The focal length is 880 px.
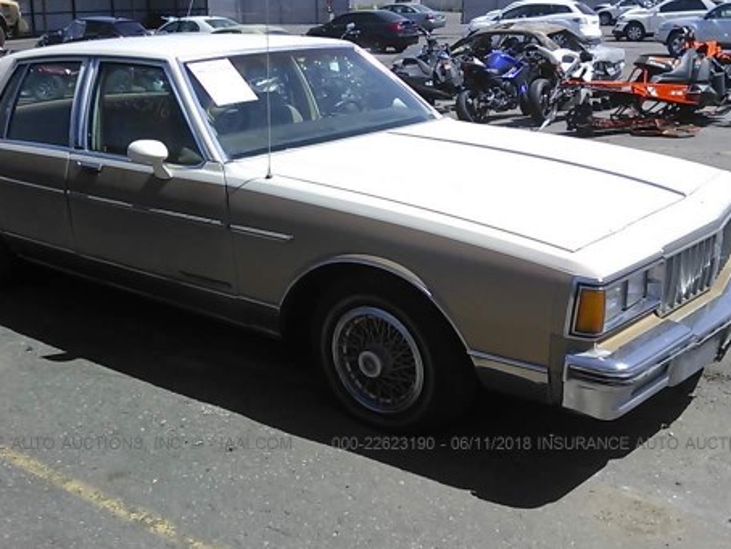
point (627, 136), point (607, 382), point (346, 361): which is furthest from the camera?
point (627, 136)

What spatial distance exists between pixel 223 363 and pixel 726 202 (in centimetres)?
256

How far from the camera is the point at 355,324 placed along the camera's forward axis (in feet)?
12.5

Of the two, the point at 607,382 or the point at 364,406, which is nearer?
the point at 607,382

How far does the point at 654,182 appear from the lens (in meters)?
3.99

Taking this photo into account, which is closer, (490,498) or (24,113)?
(490,498)

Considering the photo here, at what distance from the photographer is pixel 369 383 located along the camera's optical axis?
3880 mm

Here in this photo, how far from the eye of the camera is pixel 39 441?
3853 millimetres

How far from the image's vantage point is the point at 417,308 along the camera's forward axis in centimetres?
357

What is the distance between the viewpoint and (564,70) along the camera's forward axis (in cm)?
1343

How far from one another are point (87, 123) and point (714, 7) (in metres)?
26.7

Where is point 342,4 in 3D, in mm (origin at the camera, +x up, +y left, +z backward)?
(16695, 1441, -54196)

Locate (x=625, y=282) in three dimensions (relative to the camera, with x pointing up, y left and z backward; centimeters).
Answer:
(-3, -94, -327)

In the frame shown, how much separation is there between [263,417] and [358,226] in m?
1.05

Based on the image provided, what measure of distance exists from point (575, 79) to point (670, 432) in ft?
32.4

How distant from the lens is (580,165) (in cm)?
418

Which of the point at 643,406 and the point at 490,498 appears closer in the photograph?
the point at 490,498

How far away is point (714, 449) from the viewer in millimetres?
3798

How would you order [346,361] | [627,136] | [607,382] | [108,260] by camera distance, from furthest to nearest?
[627,136], [108,260], [346,361], [607,382]

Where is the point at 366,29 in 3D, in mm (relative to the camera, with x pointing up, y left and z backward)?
(8331, -26, -29954)

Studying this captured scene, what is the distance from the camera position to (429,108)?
5214mm

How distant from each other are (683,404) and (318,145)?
6.96 ft

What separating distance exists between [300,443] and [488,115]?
419 inches
